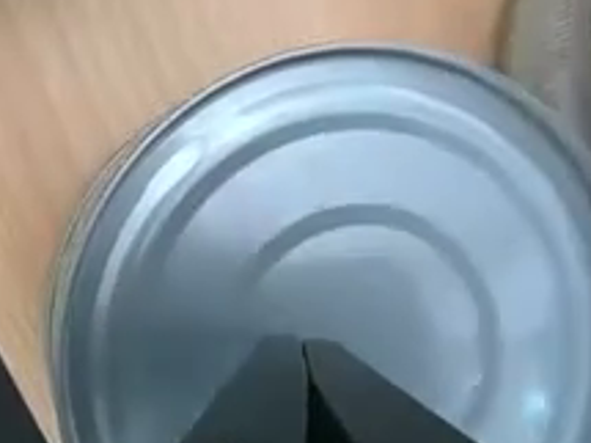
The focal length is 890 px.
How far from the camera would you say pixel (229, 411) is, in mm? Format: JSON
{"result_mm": 85}

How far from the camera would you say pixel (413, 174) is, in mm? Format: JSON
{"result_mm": 124}

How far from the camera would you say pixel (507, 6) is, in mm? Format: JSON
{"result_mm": 201}

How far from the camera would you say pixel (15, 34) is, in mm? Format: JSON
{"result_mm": 169}

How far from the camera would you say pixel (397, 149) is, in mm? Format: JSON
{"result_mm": 123}

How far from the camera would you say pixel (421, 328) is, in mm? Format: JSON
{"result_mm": 125}

